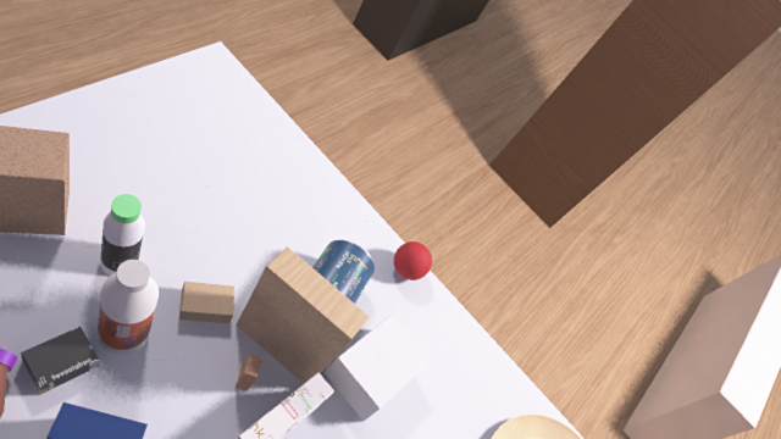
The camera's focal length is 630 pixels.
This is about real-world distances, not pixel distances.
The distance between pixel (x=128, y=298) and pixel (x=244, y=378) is 0.169 metres.
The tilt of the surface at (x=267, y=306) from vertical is 0°.
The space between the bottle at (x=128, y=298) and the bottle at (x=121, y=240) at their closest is 0.043 metres.
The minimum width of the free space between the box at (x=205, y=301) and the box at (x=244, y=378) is 0.059 metres.
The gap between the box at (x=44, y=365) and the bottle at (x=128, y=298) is 0.013 metres.
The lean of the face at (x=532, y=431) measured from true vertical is 71°.
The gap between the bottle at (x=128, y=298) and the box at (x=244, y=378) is 0.113 metres.
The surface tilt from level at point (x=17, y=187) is 90°.
